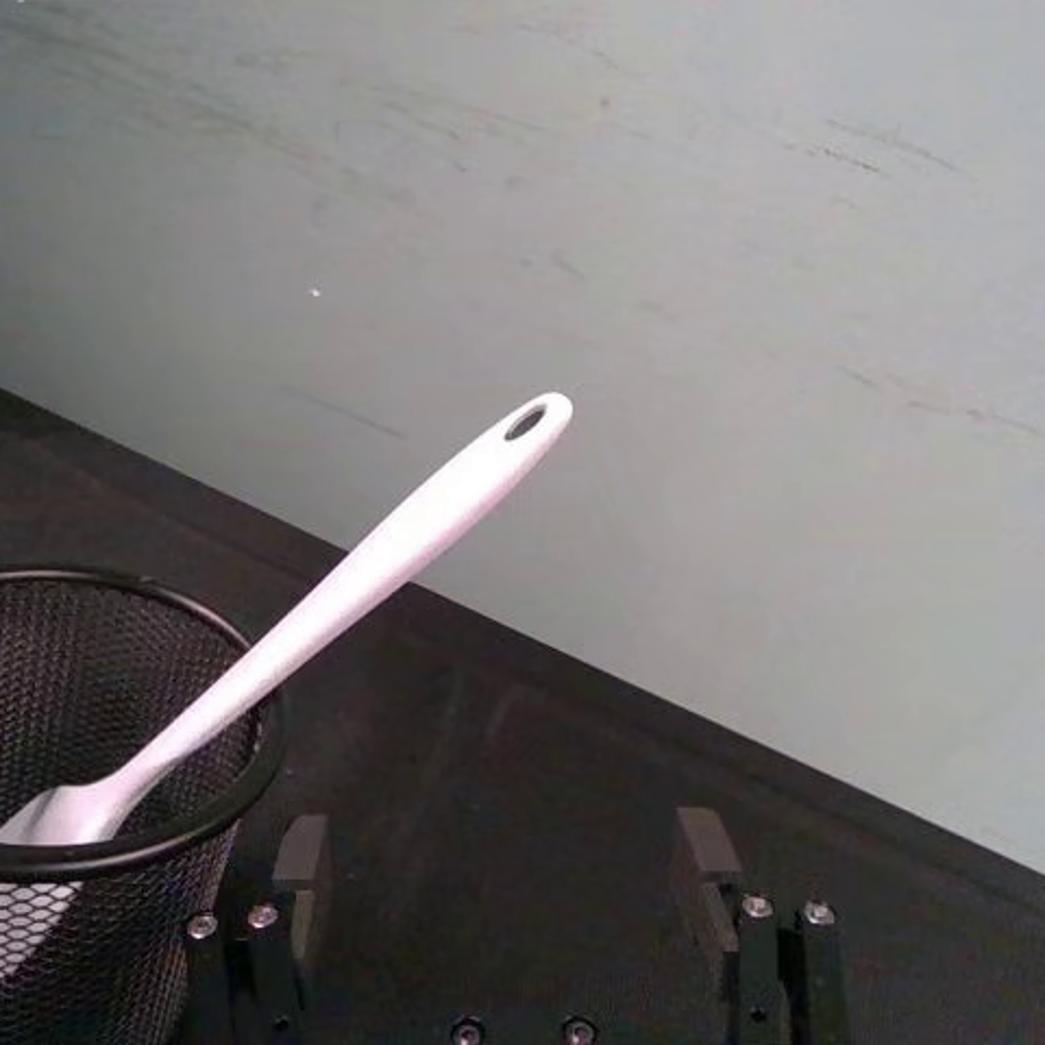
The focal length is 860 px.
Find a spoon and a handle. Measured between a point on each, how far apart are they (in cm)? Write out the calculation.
Spoon: pixel (11, 915), depth ≈ 14.6 cm
Handle: pixel (490, 466), depth ≈ 17.3 cm
Offset across the image ≈ 11.5 cm
Depth offset = 17.3 - 14.6 = 2.7 cm
Distance = √(offset across the image² + depth offset²) = √(11.5² + 2.7²) = 11.8 cm
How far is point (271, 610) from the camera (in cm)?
38.6
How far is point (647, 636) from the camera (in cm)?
75.8
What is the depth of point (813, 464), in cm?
66.3
